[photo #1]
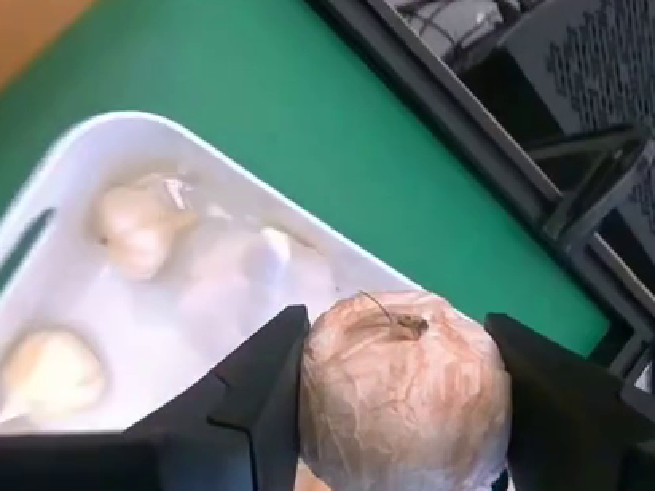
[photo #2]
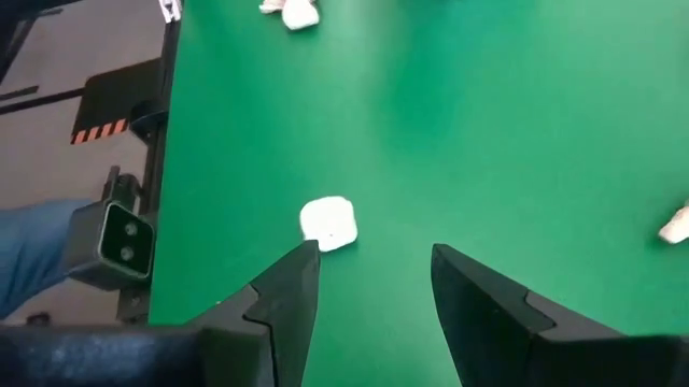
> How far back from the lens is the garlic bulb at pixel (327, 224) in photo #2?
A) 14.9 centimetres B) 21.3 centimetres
B
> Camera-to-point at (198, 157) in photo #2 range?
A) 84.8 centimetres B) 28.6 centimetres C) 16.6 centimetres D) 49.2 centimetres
B
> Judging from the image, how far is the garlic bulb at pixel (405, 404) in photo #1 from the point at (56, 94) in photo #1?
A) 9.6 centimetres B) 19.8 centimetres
B
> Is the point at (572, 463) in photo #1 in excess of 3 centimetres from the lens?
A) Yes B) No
A
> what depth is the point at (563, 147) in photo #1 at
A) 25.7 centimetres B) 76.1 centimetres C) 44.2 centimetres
A
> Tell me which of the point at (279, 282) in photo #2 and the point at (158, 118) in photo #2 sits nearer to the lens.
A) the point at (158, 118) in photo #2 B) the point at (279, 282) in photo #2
B
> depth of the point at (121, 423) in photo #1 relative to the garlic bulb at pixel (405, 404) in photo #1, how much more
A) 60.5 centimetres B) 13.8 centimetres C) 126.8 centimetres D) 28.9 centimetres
B
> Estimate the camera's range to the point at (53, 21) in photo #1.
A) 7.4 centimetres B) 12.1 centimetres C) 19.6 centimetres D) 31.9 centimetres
C
